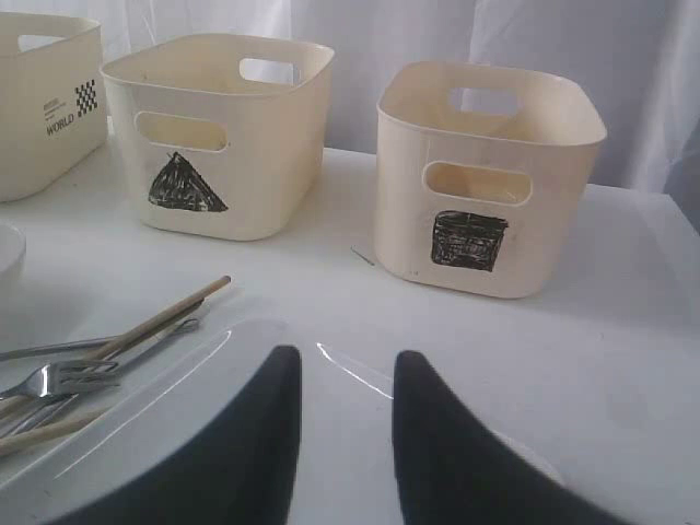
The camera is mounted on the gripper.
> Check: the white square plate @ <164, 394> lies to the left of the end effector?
Yes.
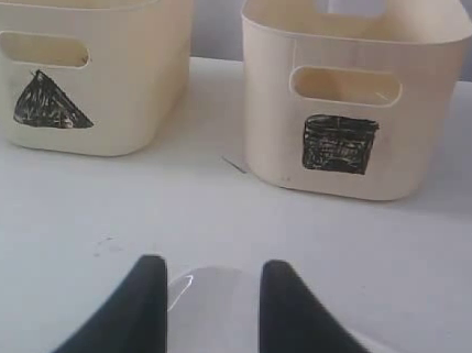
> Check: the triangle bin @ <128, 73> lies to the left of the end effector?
Yes.
